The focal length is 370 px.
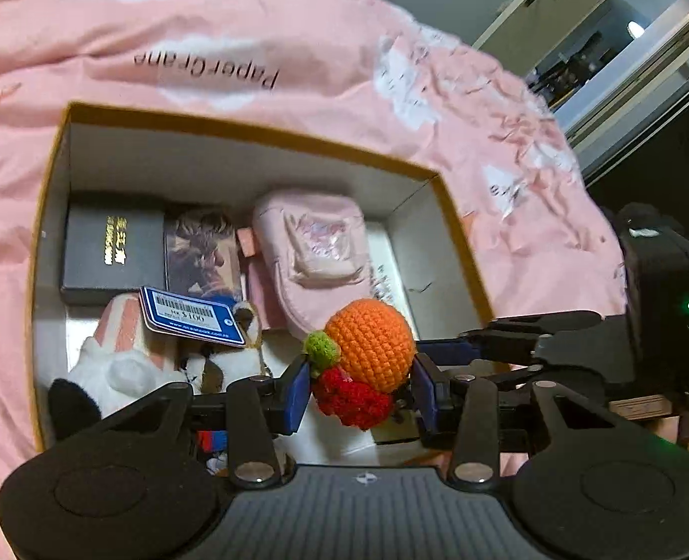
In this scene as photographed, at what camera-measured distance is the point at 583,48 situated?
3.23 meters

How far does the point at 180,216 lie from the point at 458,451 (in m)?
0.25

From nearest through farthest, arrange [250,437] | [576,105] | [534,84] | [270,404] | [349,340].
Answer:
[250,437] → [270,404] → [349,340] → [576,105] → [534,84]

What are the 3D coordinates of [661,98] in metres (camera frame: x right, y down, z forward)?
(1.736, -1.011, 1.321)

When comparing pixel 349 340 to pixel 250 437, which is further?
pixel 349 340

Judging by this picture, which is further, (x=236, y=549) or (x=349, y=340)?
(x=349, y=340)

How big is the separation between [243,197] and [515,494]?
0.28 m

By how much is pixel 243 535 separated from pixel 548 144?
3.429 ft

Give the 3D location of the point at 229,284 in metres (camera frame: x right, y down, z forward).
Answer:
(-0.083, 0.003, 0.262)

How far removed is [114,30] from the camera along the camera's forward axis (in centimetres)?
28.6

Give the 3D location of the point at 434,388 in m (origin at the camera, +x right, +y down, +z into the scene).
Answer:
(0.027, 0.033, 0.109)

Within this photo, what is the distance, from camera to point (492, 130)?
71.5 cm

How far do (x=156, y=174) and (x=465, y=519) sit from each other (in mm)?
256

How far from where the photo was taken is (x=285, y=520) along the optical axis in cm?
5.0

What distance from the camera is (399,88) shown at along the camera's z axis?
56.2cm

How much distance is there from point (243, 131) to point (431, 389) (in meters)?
0.19

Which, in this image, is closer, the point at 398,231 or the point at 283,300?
the point at 283,300

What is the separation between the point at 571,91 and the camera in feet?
11.04

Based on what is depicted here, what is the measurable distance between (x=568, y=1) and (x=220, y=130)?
2.29 meters

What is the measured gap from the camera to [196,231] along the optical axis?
0.860 ft

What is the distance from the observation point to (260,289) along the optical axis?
27.9 centimetres

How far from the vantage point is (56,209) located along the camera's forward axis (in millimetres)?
159

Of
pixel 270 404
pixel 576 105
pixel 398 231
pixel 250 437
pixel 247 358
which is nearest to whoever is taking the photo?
pixel 250 437
